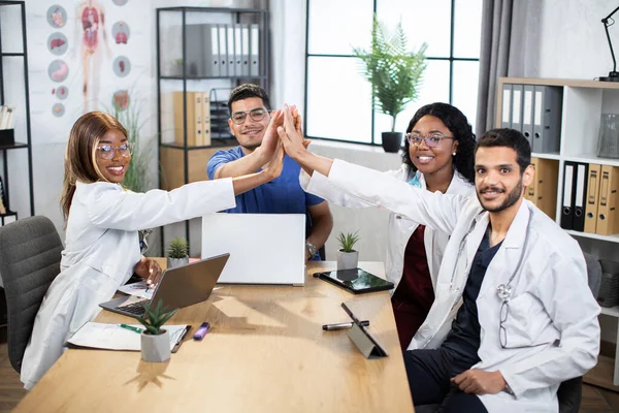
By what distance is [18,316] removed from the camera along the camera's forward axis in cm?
264

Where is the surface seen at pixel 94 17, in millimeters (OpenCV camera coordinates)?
(-1417, -1247, 5062)

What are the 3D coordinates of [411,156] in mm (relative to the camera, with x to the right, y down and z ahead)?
(399, -197, 3018)

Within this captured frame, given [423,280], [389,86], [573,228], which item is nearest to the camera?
[423,280]

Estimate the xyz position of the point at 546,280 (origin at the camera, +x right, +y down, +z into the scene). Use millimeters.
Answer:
(691, 215, 2242)

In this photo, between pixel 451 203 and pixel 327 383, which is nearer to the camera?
pixel 327 383

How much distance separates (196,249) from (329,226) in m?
2.57

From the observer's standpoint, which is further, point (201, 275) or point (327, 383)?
point (201, 275)

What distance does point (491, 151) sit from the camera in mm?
2398

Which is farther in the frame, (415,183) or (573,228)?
(573,228)

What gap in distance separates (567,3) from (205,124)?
2539 mm

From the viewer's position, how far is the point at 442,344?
2611 mm

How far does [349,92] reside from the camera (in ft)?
18.5

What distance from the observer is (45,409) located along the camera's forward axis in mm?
1794

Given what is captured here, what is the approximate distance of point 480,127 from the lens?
14.2 feet

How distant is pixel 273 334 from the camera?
7.46 ft

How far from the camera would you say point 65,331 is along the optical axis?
2594 mm

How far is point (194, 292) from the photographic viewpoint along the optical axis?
2475 mm

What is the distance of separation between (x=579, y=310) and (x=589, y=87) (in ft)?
6.23

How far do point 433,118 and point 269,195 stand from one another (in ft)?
2.52

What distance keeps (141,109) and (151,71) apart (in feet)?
0.91

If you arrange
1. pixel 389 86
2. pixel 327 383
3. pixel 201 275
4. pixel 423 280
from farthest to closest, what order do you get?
1. pixel 389 86
2. pixel 423 280
3. pixel 201 275
4. pixel 327 383

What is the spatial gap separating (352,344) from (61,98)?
3451mm
